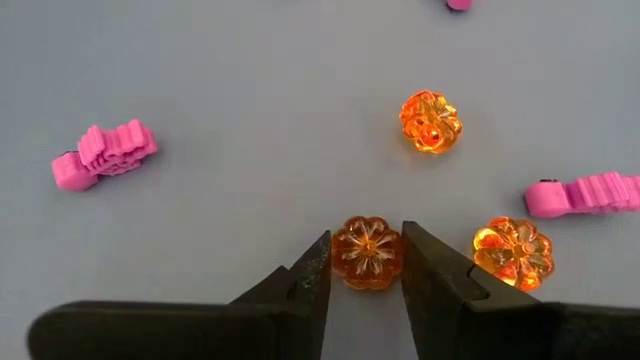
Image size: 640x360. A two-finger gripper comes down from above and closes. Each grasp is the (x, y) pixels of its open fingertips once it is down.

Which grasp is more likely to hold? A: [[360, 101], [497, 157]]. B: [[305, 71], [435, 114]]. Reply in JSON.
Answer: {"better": "A", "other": "finger_hits_object"}

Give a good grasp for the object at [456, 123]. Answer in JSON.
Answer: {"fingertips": [[373, 103], [482, 157]]}

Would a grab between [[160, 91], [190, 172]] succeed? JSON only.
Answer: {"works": false, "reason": "slips"}

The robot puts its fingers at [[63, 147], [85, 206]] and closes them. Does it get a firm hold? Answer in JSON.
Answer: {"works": true}

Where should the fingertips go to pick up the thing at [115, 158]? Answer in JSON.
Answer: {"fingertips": [[98, 124], [122, 199]]}

